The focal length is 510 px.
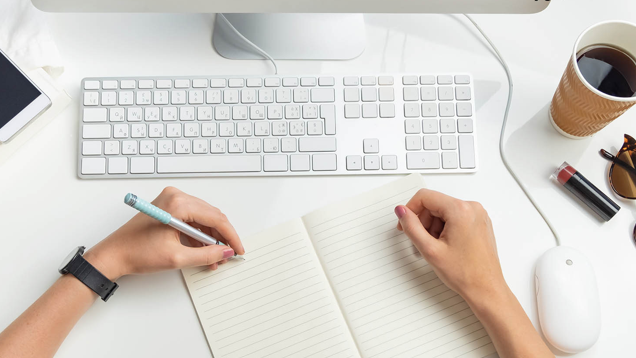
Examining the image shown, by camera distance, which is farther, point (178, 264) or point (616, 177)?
point (616, 177)

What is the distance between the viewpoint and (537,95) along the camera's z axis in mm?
768

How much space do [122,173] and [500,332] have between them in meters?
0.52

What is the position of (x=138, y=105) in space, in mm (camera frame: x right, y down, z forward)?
(-251, -103, 696)

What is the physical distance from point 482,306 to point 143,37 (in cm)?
61

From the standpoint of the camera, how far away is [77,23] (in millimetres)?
760

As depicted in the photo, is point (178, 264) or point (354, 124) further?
point (354, 124)

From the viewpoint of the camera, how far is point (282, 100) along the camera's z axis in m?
0.71

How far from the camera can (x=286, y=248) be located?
0.66 m

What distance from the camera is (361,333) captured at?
0.63 meters

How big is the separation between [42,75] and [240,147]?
293 millimetres

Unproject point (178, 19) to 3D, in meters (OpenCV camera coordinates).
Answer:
(-0.21, -0.24, 0.77)

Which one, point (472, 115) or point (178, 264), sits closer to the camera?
point (178, 264)

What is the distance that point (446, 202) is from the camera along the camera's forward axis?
641 millimetres

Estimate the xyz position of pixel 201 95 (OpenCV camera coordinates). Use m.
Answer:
(-0.16, -0.12, 0.70)

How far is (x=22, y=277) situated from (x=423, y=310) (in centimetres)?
52

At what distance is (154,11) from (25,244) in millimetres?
352

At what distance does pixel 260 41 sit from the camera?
75cm

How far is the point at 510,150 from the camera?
73cm

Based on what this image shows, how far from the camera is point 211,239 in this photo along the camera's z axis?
62 cm

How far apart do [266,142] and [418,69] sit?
25 centimetres
